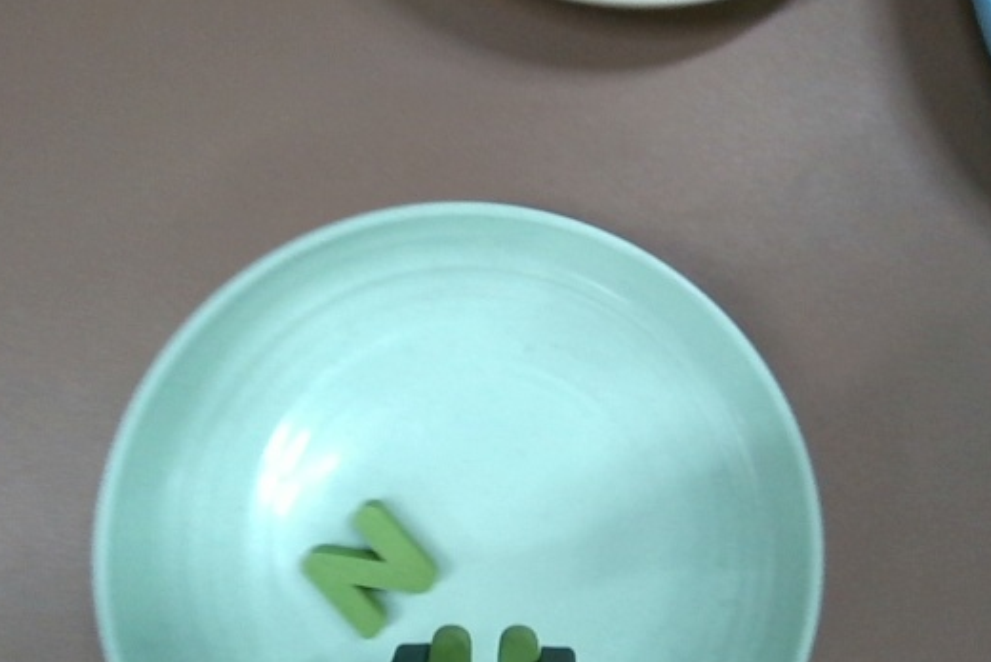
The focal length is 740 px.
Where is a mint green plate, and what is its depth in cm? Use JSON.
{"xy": [496, 371], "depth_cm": 22.0}
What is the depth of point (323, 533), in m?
0.221
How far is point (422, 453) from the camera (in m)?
0.221
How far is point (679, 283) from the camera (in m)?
0.198
